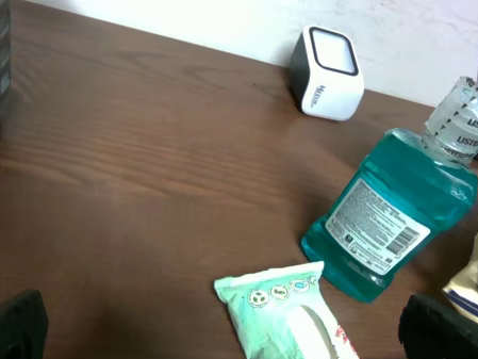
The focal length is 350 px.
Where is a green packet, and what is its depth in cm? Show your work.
Position in the image: (297, 346)
Edges: (245, 352), (332, 315)
Span in pixels = √((332 − 245)² + (352 − 315)²) = 95 px
Actual span ≈ 6.0 cm
Distance from the camera = focal length × actual span / span in pixels = 350 × 6.0 / 95 = 22.1 cm
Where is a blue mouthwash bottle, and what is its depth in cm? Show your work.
Position in the image: (408, 196)
Edges: (380, 141), (459, 220)
Span in pixels = √((459 − 380)² + (220 − 141)²) = 112 px
Actual span ≈ 7.1 cm
Distance from the camera = focal length × actual span / span in pixels = 350 × 7.1 / 112 = 22.2 cm
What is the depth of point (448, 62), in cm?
60.8
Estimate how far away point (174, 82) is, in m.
0.447
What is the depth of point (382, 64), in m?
0.603
